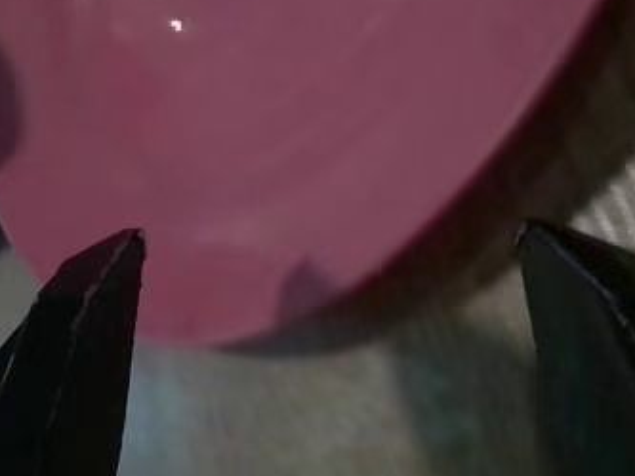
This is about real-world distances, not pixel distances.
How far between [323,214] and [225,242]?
2.7 centimetres

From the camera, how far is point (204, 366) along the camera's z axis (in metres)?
0.164

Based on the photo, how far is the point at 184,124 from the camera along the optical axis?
0.174m

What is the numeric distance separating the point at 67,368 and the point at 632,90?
3.28 inches

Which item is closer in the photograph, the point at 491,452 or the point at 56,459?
the point at 56,459

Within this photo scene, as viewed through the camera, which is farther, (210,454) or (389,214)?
(210,454)

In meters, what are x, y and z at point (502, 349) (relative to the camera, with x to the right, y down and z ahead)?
(0.028, 0.016, 0.122)

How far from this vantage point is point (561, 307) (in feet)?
0.331

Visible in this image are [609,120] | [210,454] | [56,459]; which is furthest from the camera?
[210,454]

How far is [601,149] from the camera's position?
11.2 cm

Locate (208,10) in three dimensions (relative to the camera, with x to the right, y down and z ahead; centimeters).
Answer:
(-2.5, -5.2, 17.3)

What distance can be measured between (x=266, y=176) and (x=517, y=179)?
52mm

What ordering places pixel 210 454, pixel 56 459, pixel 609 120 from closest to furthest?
pixel 56 459, pixel 609 120, pixel 210 454

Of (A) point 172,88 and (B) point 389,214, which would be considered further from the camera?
(A) point 172,88

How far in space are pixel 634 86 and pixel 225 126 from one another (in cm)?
8.2

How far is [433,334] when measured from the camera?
13.2 centimetres

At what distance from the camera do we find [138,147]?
0.185 meters

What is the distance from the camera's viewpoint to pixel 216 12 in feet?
0.562

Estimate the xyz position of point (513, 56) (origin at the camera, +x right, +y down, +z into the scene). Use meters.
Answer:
(0.027, -0.025, 0.108)

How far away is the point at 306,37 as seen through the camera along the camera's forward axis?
149mm

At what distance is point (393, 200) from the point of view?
119mm

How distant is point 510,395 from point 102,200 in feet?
0.351

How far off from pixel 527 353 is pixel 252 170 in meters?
0.063
